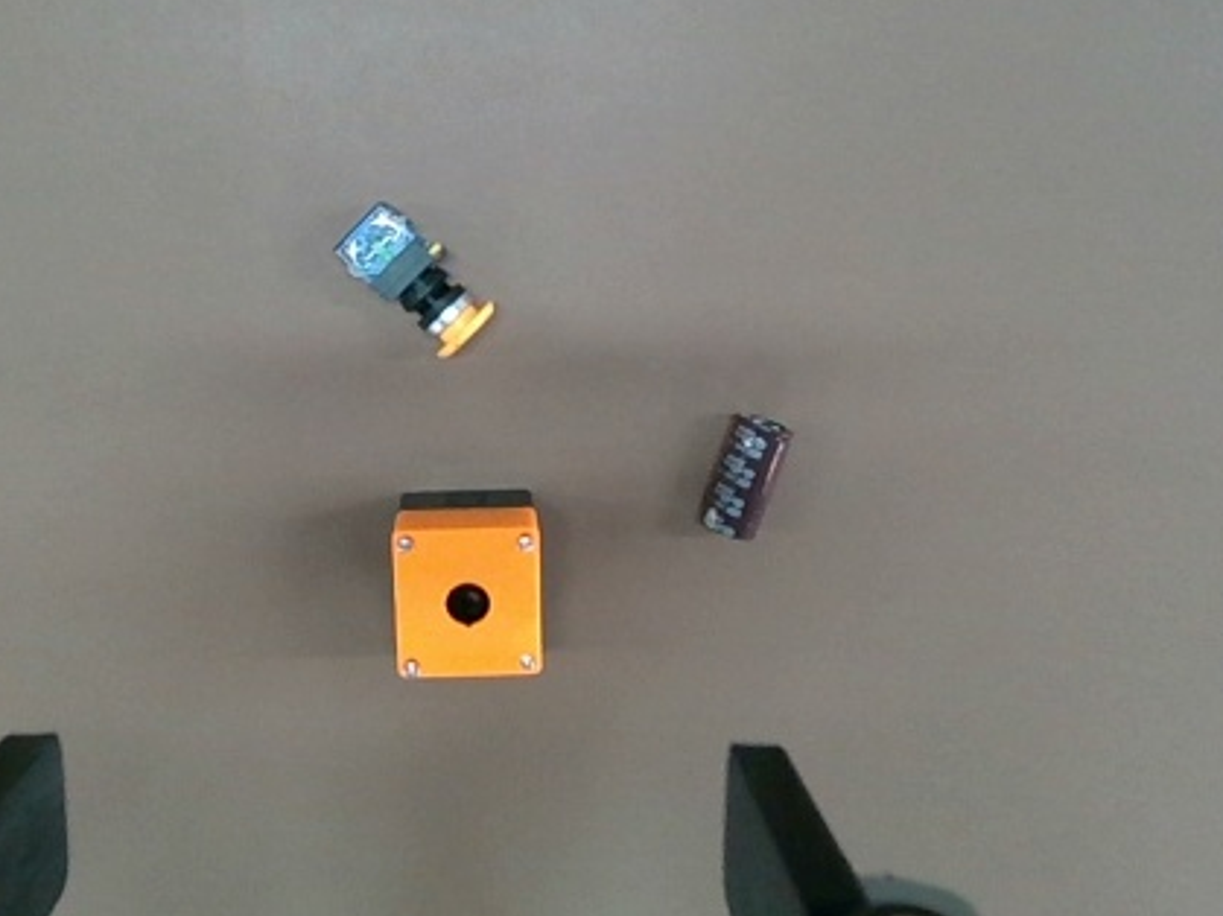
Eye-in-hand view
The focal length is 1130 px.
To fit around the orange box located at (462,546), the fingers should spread 7.0 cm.
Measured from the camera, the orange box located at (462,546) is 55.2 cm away.
